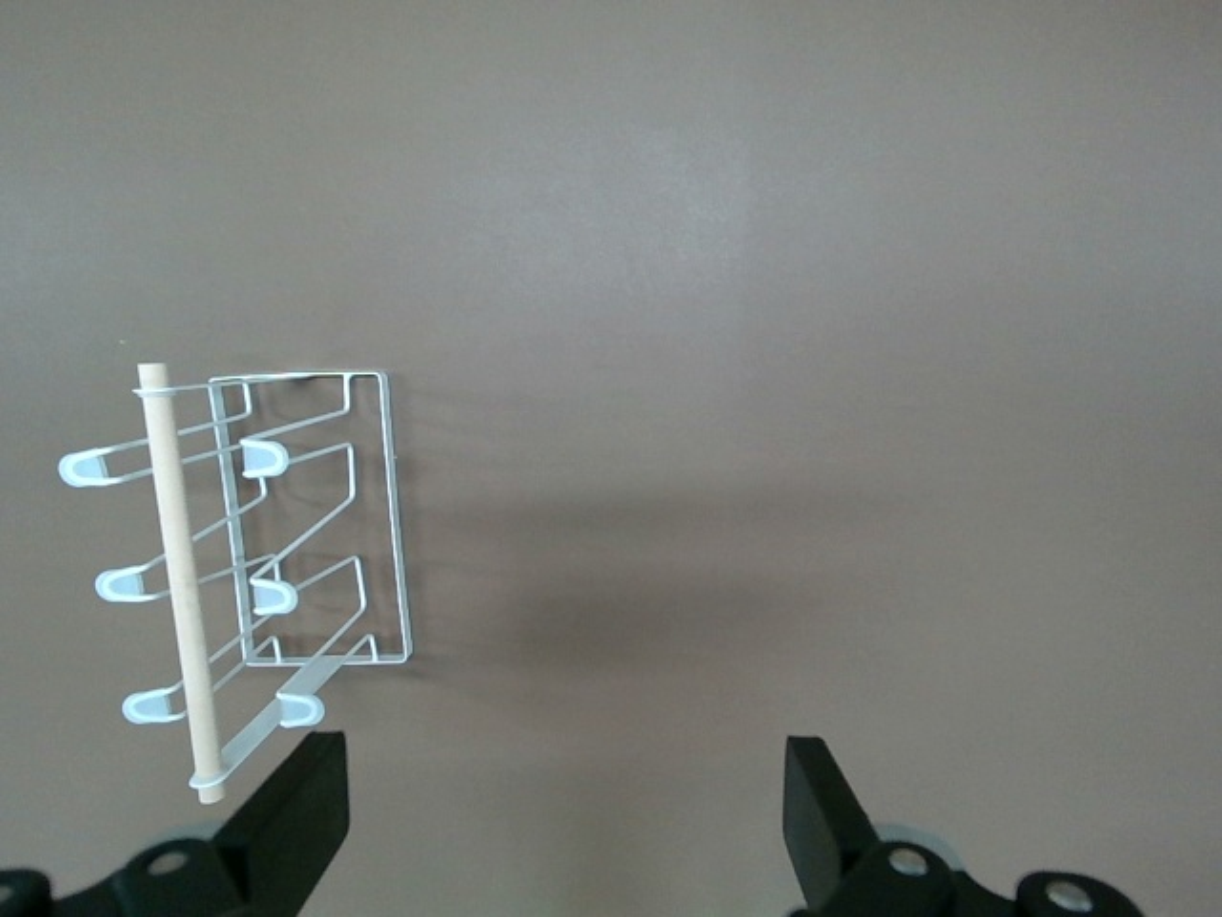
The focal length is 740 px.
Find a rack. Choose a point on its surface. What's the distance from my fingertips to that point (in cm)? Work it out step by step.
Where the fingertips would meet: pixel (570, 746), depth ≈ 16.4 cm
Rack: pixel (312, 619), depth ≈ 58.5 cm
Ahead = object depth - fingertip depth = 58.5 - 16.4 = 42.1 cm
Right of the fingertips ≈ -23.2 cm
Down from the fingertips ≈ 5.9 cm
Distance = sqrt(ahead^2 + right^2 + down^2) = sqrt(42.1^2 + (-23.2)^2 + 5.9^2) = 48.4 cm
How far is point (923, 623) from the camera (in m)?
0.566
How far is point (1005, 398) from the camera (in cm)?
53.4
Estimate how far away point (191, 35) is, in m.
0.511
